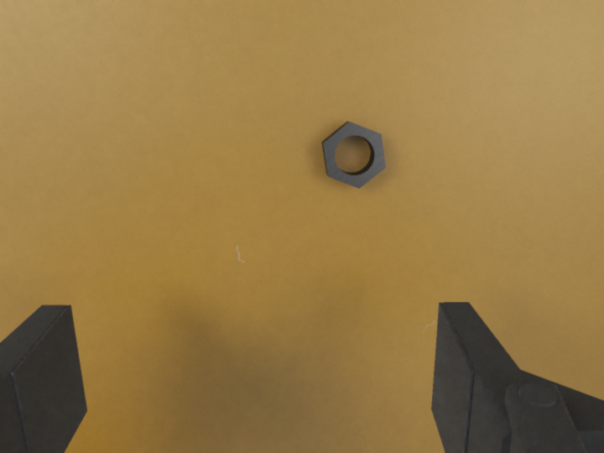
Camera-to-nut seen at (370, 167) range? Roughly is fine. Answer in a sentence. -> Its depth is about 131 mm.
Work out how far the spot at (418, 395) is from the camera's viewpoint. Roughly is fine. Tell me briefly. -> Depth: 149 mm.
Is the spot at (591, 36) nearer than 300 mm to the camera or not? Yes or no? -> Yes.
